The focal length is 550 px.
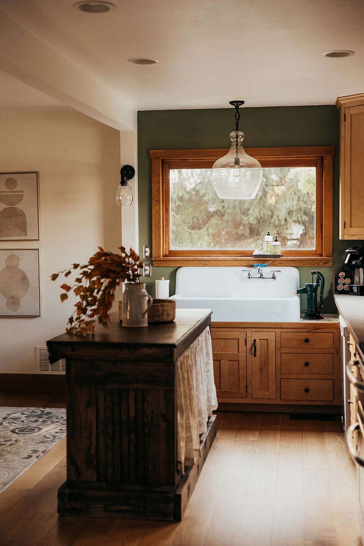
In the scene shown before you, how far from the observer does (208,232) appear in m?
4.85

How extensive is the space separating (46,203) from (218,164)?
1.62m

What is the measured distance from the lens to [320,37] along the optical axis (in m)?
2.92

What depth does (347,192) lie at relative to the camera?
416cm

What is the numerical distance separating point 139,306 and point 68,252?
2.39 m

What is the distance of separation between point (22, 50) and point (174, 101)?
1.80 m

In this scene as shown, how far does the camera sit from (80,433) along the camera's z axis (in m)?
2.51

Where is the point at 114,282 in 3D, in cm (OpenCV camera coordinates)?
(-31, 4, 256)

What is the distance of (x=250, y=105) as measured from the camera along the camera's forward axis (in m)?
4.55

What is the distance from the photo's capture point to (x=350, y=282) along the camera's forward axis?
4383 mm

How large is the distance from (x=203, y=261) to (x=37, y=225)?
60.3 inches

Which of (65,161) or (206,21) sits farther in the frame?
(65,161)

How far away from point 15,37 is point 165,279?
257cm

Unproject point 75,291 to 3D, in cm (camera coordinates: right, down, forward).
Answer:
(-49, 8, 252)

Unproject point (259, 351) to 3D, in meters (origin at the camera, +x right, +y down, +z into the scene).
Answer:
(0.59, 0.59, 4.18)

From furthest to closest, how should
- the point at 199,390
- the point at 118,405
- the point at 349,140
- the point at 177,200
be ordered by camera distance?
the point at 177,200
the point at 349,140
the point at 199,390
the point at 118,405

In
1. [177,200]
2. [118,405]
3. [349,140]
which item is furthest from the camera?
[177,200]

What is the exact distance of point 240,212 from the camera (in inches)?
188

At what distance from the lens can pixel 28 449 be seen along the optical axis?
3.49 meters

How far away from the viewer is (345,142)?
13.6 ft

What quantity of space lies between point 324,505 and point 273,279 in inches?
89.0

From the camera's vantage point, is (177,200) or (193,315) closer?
(193,315)

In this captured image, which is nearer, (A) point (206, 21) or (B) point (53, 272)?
(A) point (206, 21)
